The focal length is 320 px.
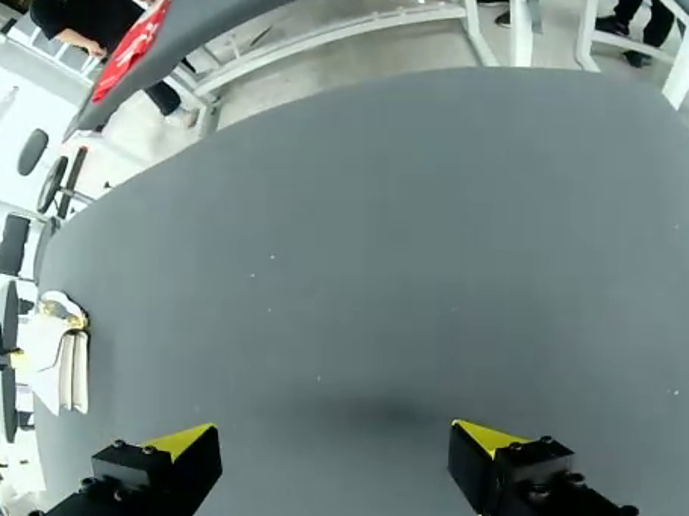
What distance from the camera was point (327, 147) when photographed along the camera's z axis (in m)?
0.287

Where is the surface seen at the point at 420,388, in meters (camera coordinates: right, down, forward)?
(0.052, 0.086, 0.198)

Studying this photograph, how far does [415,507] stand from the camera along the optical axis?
169 mm

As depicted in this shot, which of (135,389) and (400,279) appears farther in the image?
(135,389)

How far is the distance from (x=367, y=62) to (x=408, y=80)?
1.358 meters

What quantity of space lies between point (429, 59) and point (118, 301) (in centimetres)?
152.0

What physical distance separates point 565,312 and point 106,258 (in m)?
0.550

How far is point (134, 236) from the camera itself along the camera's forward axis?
0.368m

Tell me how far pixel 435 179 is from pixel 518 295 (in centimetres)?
10.8

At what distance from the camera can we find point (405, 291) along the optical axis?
0.222 m

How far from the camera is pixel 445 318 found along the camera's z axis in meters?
0.206

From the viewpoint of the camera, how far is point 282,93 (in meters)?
1.503

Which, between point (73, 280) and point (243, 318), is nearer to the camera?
point (243, 318)

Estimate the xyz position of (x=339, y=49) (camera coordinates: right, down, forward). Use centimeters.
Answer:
(-1.2, -115.6, 148.6)

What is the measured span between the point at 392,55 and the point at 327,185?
1454 millimetres

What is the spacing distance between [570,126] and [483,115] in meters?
0.081

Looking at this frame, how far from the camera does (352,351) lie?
22.2cm

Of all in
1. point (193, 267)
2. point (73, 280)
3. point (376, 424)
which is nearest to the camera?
point (376, 424)

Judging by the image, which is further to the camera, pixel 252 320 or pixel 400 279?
pixel 252 320

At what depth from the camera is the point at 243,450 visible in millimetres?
225

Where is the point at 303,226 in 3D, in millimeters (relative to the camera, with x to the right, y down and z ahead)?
(-34, -27, 269)

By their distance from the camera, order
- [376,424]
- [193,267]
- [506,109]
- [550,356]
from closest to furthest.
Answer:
1. [550,356]
2. [376,424]
3. [506,109]
4. [193,267]

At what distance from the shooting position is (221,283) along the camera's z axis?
0.927 feet
